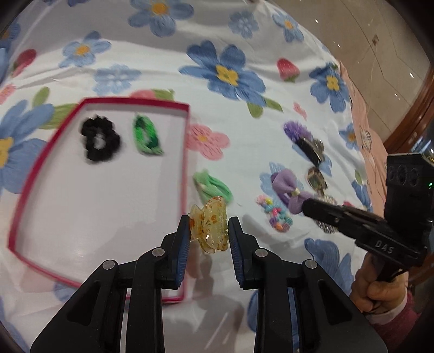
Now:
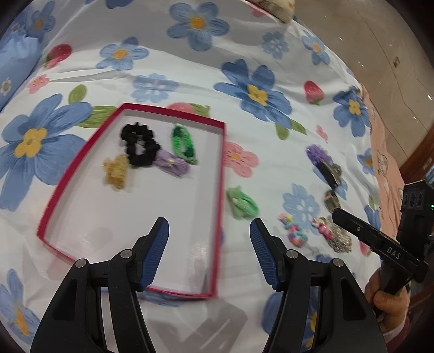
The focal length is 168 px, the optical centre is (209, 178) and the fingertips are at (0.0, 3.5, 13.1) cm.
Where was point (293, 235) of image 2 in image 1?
[276, 219]
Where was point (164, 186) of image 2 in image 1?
[125, 179]
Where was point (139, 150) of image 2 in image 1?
[98, 143]
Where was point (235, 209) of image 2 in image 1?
[203, 196]
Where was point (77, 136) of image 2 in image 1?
[39, 139]
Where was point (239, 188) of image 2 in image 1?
[206, 172]
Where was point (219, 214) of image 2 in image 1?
[184, 202]
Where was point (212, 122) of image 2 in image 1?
[175, 105]
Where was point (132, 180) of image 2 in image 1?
[93, 176]
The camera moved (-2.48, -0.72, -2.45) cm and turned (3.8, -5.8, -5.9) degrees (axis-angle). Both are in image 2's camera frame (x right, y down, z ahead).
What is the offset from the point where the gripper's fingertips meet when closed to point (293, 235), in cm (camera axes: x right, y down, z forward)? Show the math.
Match in image 1: (276, 219)
Lens distortion: too large to triangulate
Estimated depth ~ 23.4 cm
Right of the camera ~ 13.6 cm
Down from the camera ~ 9.1 cm
From the fingertips = (right, down, depth) - fingertips = (13.6, 9.1, 23.4) - (0.0, 3.5, 13.1) = (13.6, 5.6, 10.3) cm
Is that point where the fingertips would close? no
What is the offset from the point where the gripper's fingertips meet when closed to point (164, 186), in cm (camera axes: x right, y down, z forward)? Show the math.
Match in image 1: (125, 179)
Lens distortion: too large to triangulate
Estimated depth ~ 22.6 cm
Right of the camera = (x - centre x) * depth / focal length = (164 - 209) * 22.6 / 168 = -6.1 cm
Down from the camera = (y - centre y) * depth / focal length = (186 - 178) * 22.6 / 168 = 1.1 cm
From the fingertips = (right, down, depth) - fingertips = (-6.1, 1.1, 22.6) - (0.0, 3.5, 13.1) = (-6.1, -2.4, 9.5) cm
Is that point where the fingertips would close? no
